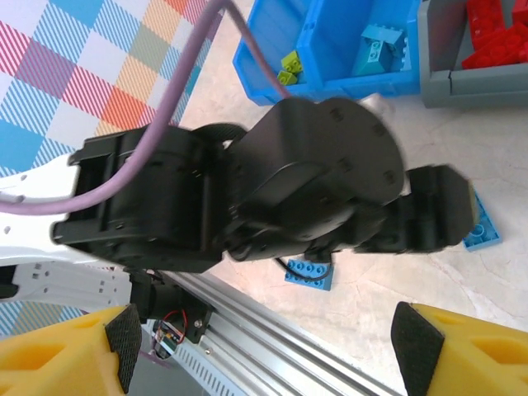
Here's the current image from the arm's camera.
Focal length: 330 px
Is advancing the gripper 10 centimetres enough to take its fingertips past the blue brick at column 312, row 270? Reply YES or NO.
NO

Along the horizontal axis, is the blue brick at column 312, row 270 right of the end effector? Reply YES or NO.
YES

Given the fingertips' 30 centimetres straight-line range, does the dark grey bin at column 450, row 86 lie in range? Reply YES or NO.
NO

